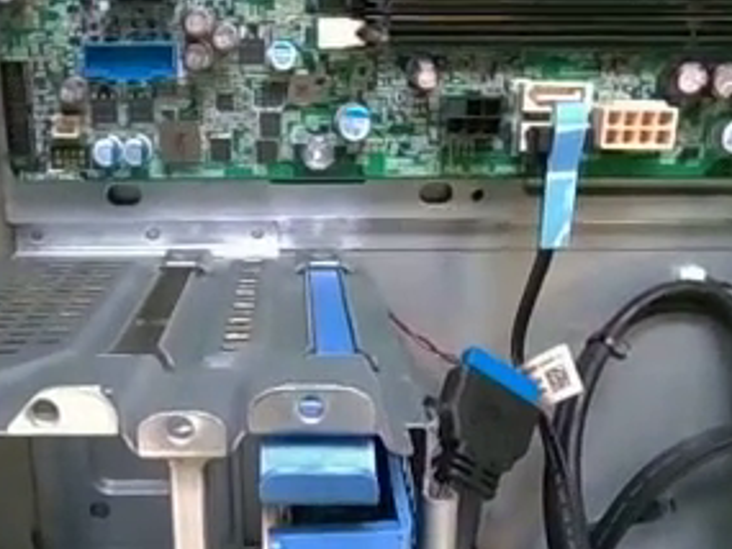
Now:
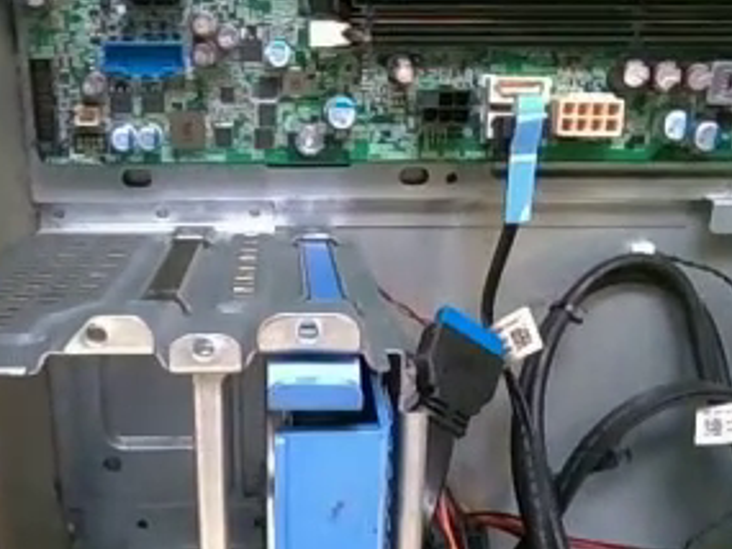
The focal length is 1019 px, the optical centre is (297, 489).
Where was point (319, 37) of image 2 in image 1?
[330, 36]
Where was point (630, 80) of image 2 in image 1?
[685, 86]
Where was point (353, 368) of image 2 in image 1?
[366, 452]
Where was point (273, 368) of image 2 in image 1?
[267, 452]
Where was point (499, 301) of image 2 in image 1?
[531, 333]
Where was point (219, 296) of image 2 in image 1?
[208, 344]
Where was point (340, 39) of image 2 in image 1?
[353, 39]
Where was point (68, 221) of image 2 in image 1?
[46, 244]
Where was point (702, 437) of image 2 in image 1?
out of view
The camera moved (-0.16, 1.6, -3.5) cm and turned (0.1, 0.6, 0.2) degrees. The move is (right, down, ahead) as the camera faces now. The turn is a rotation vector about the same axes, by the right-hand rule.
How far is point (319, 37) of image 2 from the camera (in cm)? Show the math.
Same point in image 1: (330, 36)
Lens distortion: small
Without the rotation = (330, 36) rotated by (-0.1, -0.6, -0.2) degrees = (318, 38)
Shift in x = 318 - 319 = -1 px, too small to triangulate
Depth ~ 26.9 cm
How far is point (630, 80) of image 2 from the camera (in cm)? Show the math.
Same point in image 1: (685, 86)
Lens distortion: small
Without the rotation = (685, 86) rotated by (-0.1, -0.6, -0.2) degrees = (671, 88)
Shift in x = 671 - 630 = 41 px
Pixels from centre = 671 - 297 = 374 px
Depth = (focal length * move right - pixels from centre * move ahead) / shift = (1019 * (-0.16) - 374 * (-3.5)) / 41 = (-163.04 - (-1309)) / 41 = 1145.96 / 41 = 28.0 cm
